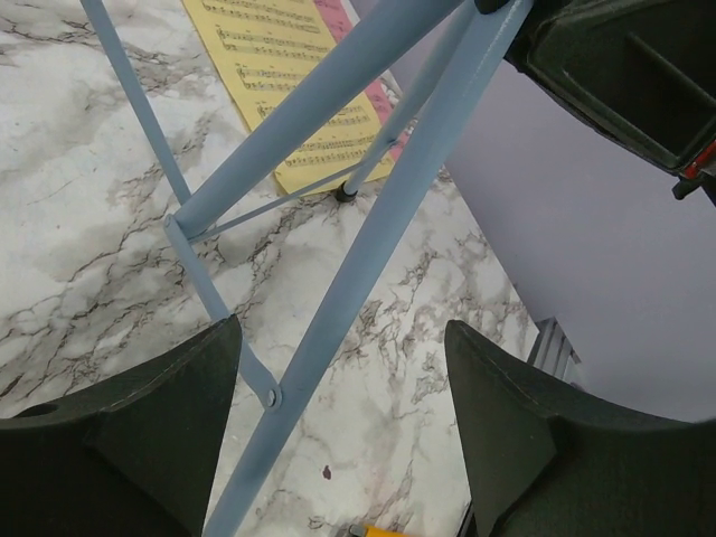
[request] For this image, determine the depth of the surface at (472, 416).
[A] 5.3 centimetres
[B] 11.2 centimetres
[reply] B
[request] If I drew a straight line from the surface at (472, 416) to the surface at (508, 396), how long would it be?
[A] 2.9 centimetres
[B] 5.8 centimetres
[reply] A
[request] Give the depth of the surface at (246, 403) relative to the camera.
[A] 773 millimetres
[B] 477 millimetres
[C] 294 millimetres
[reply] C
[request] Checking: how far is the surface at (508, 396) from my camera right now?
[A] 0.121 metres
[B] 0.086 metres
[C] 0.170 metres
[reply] B
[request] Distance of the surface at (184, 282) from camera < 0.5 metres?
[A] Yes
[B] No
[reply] A
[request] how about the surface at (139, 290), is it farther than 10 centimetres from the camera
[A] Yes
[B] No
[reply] A
